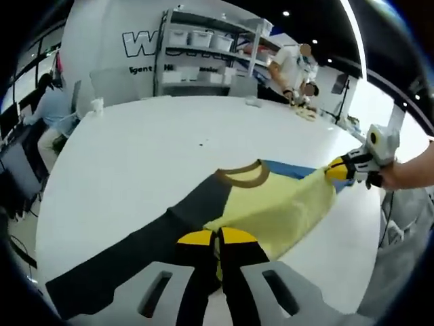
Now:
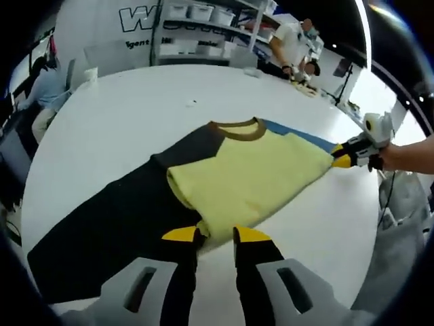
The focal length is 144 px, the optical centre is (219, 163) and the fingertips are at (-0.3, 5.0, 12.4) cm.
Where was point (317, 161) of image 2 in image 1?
[321, 197]
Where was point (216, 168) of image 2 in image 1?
[226, 221]
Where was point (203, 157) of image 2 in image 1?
[213, 209]
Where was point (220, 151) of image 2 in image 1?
[229, 202]
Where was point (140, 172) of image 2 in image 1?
[158, 224]
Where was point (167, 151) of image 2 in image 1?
[181, 203]
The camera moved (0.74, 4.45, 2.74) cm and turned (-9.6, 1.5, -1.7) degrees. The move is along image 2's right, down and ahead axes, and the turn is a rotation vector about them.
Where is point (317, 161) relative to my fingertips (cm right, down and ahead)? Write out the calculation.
In image 1: (321, 197)
Lens distortion: too large to triangulate
Depth by eye ~ 26.2 cm
Right of the camera ~ 21.3 cm
Down from the camera ~ -0.4 cm
Offset = (right, down, depth) - fingertips = (21.3, -0.4, 26.2) - (-0.3, 5.0, 12.4) = (21.6, -5.4, 13.8) cm
Between the fingers? no
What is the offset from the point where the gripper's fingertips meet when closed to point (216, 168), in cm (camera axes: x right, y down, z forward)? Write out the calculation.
In image 1: (226, 221)
Lens distortion: too large to triangulate
Depth by eye ~ 20.2 cm
Right of the camera = (x - centre x) * depth / focal length = (216 - 219) * 20.2 / 144 = -0.4 cm
Down from the camera = (y - centre y) * depth / focal length = (168 - 163) * 20.2 / 144 = 0.7 cm
Offset = (right, down, depth) - fingertips = (-0.4, 0.7, 20.2) - (-0.3, 5.0, 12.4) = (-0.1, -4.3, 7.8) cm
Between the fingers? no
